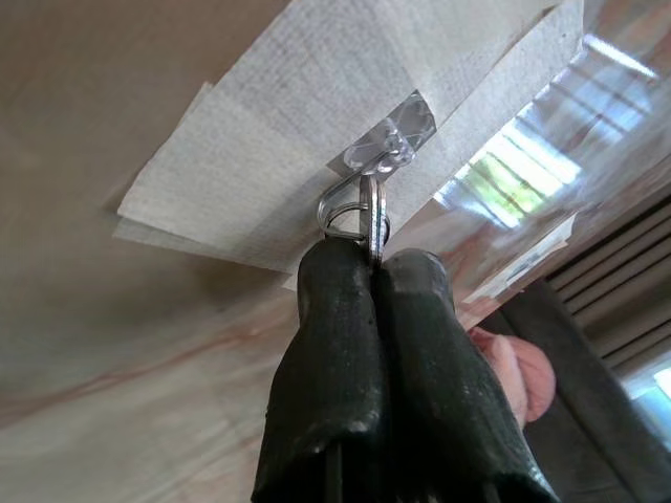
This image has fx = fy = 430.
(1) What is the depth value of point (191, 296) in centimetres?
Solution: 9.5 cm
(2) Does the camera see point (414, 221) from a shorter distance than point (174, 162)? Reply YES or NO.
Solution: NO
(3) Would you say point (395, 93) sits under 5 cm away from the camera? Reply YES or NO.
Solution: NO
(4) distance from camera to point (194, 148) in centimetres?
Solution: 6.6 cm
(5) Depth of point (114, 357) from the viewer in centimetres?
Solution: 9.8 cm
(6) What is the distance between the camera and point (154, 355) in centimetres?
Solution: 10.8 cm
